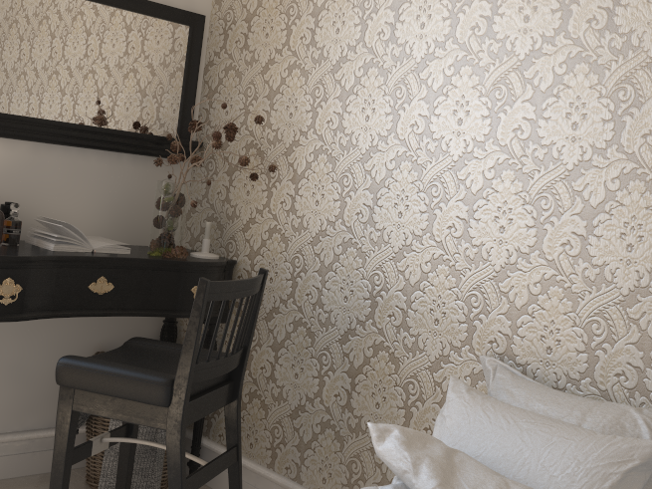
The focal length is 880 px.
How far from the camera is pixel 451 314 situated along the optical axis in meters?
2.50

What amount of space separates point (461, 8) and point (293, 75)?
736 mm

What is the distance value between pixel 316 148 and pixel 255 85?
426 millimetres

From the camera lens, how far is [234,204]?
128 inches

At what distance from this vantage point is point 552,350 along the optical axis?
2264 mm

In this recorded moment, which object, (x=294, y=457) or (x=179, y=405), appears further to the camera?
(x=294, y=457)

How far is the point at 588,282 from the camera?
2196 millimetres

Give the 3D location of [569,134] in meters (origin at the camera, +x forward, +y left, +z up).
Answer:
(2.24, -0.63, 0.28)

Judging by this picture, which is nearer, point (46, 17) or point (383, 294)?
point (383, 294)

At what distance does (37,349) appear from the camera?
3111 mm

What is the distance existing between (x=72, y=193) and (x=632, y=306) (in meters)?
1.94

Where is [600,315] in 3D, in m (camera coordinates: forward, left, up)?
(2.17, -0.67, -0.17)

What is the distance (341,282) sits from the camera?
9.26 ft

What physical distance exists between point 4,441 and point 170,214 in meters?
0.95

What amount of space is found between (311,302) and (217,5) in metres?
1.27

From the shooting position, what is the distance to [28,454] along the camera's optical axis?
313cm

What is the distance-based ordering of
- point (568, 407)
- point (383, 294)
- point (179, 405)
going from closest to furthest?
1. point (568, 407)
2. point (179, 405)
3. point (383, 294)

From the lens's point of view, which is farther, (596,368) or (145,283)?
(145,283)

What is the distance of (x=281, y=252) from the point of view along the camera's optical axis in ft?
9.97

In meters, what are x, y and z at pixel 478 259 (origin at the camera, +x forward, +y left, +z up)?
(2.44, -0.42, -0.04)

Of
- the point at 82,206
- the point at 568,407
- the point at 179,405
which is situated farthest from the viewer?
the point at 82,206

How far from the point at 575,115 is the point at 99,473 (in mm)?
1987

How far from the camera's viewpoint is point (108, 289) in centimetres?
284
